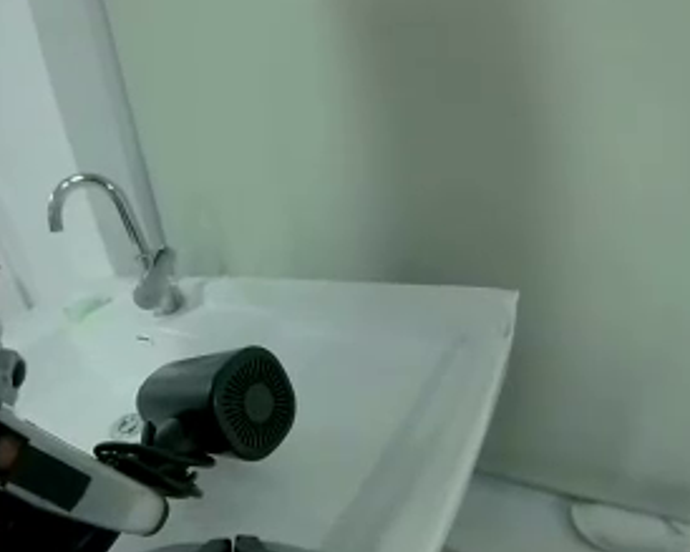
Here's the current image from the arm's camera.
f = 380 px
Estimate how far from the lens the spot at pixel 311,424 is. Round it.
32 cm
depth of the spot at pixel 253,92
Round it.
58 cm
Check whether the spot at pixel 454,452 lies at a greater depth than the spot at pixel 41,76. Return a boolean.
false
